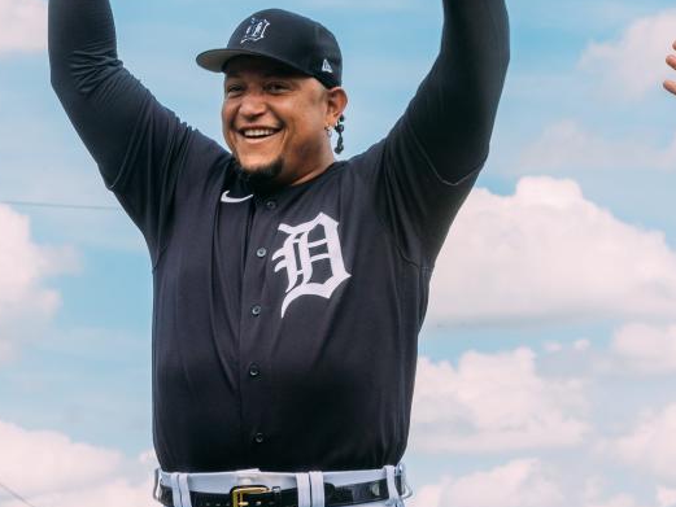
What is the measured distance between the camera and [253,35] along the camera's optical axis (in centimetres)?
383

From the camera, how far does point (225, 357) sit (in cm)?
361

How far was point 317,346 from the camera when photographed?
11.6ft

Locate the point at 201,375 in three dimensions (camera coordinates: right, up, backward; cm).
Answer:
(-29, -26, -362)

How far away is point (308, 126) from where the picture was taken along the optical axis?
12.6 ft

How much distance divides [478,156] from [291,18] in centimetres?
57

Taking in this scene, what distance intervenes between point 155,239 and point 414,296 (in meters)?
0.72

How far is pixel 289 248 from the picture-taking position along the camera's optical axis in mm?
3700

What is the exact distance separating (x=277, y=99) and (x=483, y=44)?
529 mm

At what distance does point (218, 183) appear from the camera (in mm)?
3953

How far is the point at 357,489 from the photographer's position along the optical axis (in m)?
3.52

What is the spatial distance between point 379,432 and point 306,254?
42 cm

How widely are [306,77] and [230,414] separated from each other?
2.67 feet

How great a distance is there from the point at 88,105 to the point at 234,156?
0.41 metres

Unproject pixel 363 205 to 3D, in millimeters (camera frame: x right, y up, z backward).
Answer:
(58, 107, -3699)

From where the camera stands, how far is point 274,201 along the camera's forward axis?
12.6 feet

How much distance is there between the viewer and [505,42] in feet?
11.9

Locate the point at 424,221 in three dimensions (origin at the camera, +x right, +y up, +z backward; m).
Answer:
(0.19, 0.07, -3.72)
